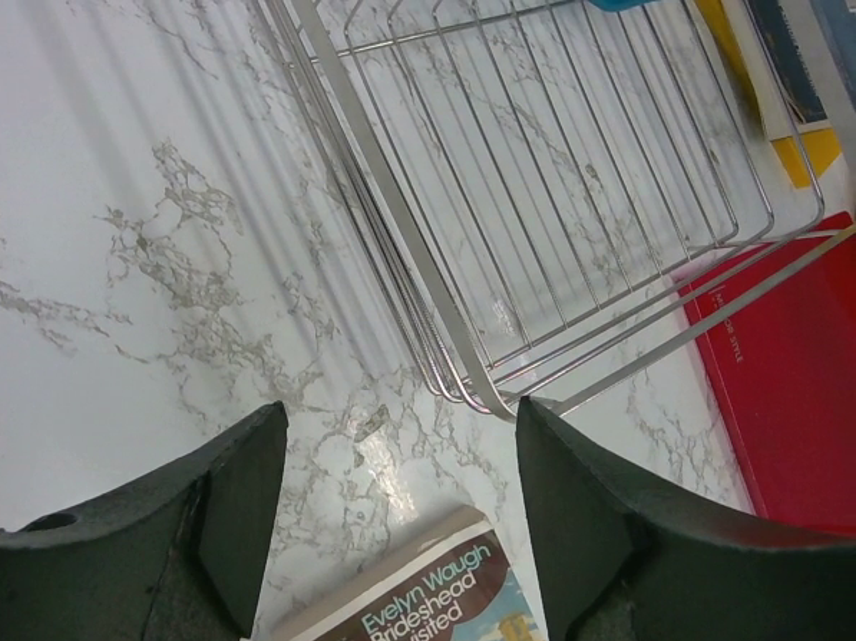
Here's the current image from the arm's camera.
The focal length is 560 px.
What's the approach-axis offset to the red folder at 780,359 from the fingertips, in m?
0.189 m.
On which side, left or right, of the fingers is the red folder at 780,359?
Right.
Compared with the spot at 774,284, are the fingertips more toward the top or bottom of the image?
Bottom.
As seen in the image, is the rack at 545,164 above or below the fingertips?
Above.
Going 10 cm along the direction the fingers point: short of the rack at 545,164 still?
Yes.
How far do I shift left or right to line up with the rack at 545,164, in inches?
3.9 in right.
